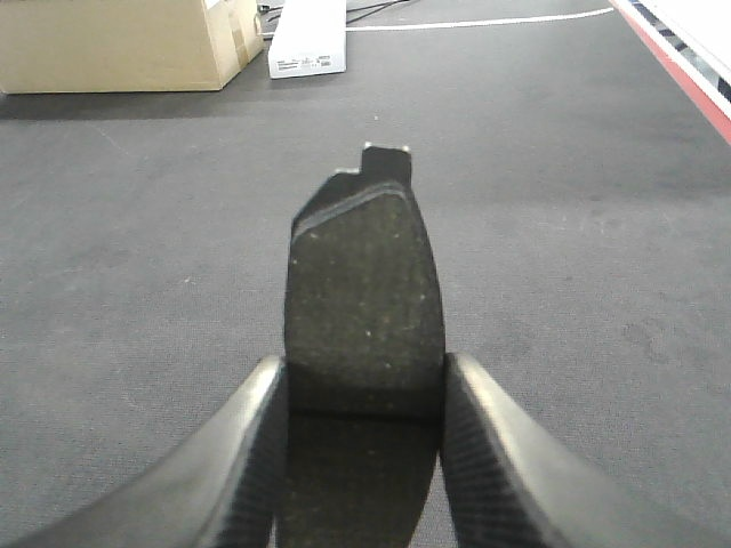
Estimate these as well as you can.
farther from lens, point (231, 123) or point (193, 470) - Point (231, 123)
farther from viewpoint point (160, 460) vs point (615, 422) - Point (615, 422)
point (300, 262) depth - 5.0 inches
point (103, 209) distance to camera - 28.0 inches
depth reading for point (386, 65) - 41.3 inches
true distance point (231, 123) to point (103, 209) - 10.5 inches
